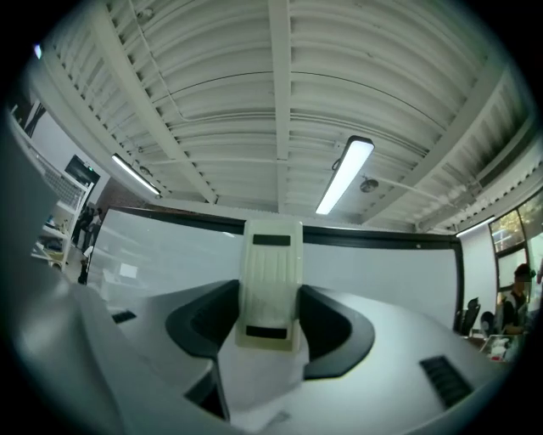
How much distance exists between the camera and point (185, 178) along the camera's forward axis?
233.2cm

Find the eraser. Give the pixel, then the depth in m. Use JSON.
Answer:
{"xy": [270, 285], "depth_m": 0.092}

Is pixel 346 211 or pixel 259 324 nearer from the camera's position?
pixel 259 324

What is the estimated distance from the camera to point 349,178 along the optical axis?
1052 millimetres

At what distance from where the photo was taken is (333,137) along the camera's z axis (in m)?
1.127

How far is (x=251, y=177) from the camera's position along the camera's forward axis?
6.494ft

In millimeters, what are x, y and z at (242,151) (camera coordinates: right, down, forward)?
(-350, -827, 1546)

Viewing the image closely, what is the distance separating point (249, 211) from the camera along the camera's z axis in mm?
2609

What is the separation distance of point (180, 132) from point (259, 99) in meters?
1.151

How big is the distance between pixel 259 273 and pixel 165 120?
2.083m

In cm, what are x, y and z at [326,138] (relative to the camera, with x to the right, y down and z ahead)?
(59.7, -81.0, 116.0)

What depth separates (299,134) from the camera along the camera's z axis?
1.195m

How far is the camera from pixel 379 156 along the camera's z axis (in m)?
1.145

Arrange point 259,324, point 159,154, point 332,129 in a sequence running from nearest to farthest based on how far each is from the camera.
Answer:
point 259,324, point 332,129, point 159,154

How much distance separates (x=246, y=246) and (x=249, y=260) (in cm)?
1.1

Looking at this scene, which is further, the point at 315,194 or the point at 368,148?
the point at 315,194

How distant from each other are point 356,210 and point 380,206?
1.654 feet

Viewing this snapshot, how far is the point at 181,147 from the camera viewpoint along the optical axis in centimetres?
156.5
